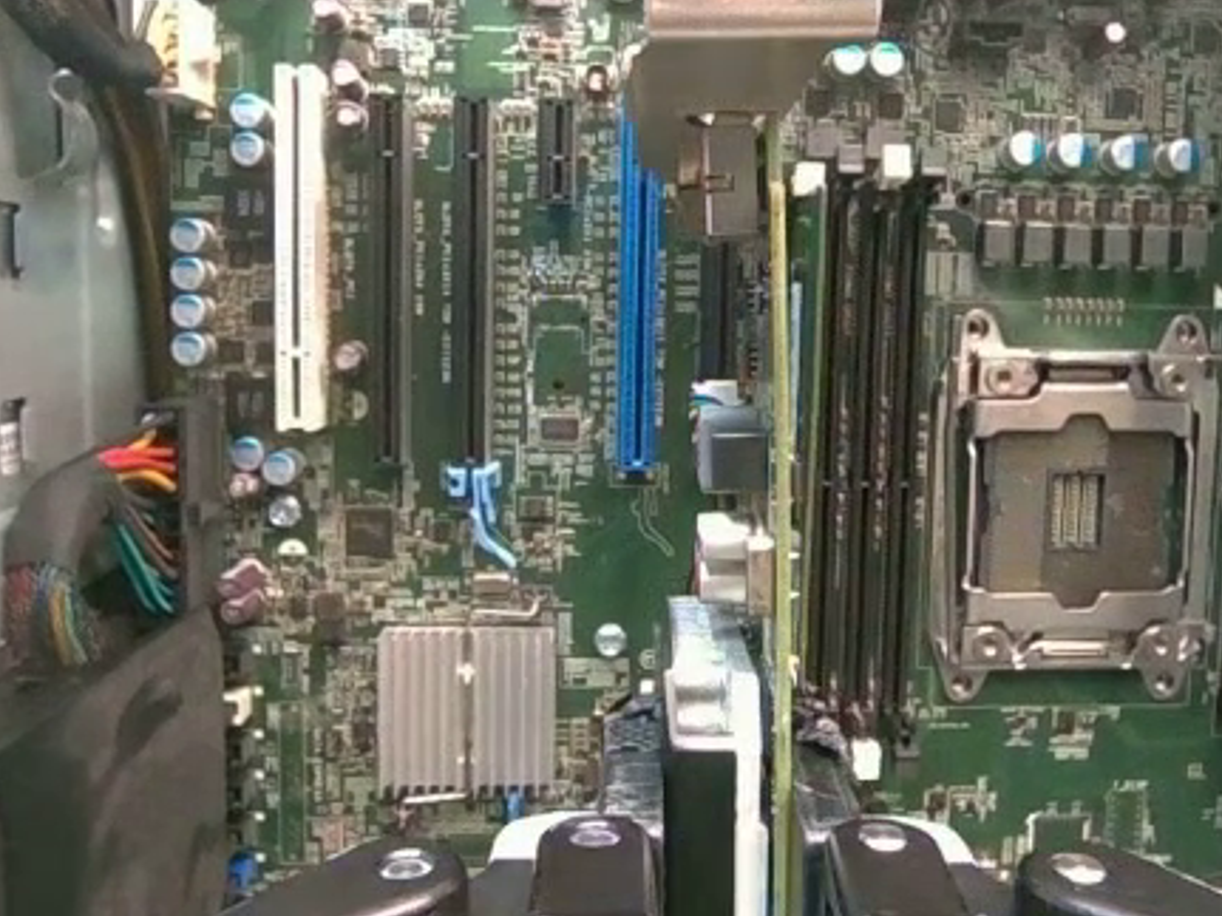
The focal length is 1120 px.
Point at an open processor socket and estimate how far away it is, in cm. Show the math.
Pixel: (1078, 483)
Endpoints: (1067, 667), (1075, 353)
Size in pixels = sqrt((1075 - 1067)**2 + (667 - 353)**2) = 314 px
Physical size ~ 8.3 cm
Distance from the camera = focal length * physical size / size in pixels = 1120 * 8.3 / 314 = 29.6 cm
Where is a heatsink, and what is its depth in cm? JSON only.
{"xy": [463, 707], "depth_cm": 28.4}
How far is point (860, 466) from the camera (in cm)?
28.6
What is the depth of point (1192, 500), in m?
0.293
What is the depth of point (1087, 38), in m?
0.282
